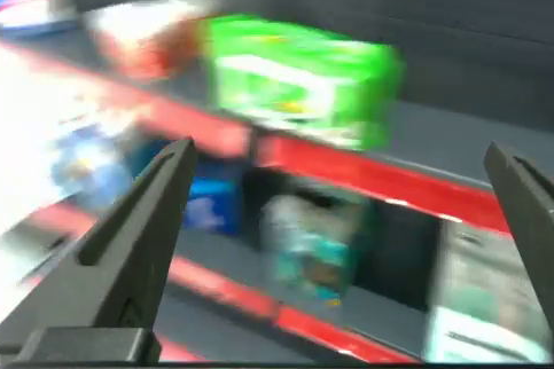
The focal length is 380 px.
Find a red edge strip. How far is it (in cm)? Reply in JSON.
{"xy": [454, 202], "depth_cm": 39.4}
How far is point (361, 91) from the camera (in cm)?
36.6
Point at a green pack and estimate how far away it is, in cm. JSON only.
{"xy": [306, 80], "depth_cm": 37.4}
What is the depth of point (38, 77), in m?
0.580
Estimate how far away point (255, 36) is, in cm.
40.2
